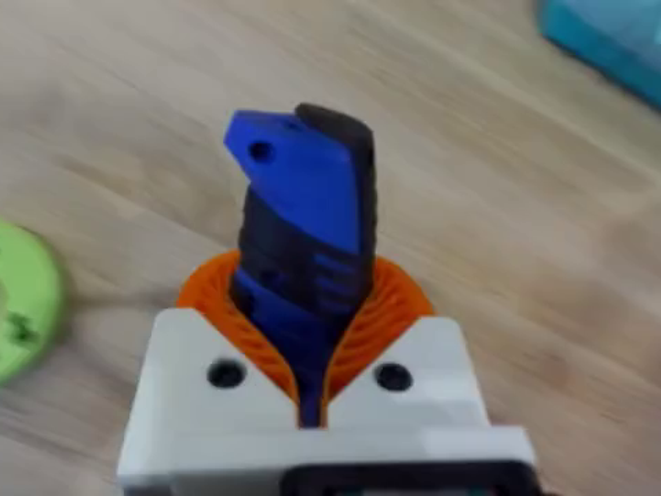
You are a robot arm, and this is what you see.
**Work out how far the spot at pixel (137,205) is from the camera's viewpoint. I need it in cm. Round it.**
roughly 28 cm

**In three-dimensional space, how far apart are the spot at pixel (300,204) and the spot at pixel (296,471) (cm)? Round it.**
roughly 8 cm

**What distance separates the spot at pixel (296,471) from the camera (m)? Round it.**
roughly 0.11 m

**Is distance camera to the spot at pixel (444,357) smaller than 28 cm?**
yes

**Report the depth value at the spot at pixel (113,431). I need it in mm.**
roughly 264 mm

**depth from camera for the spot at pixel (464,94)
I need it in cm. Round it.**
roughly 35 cm

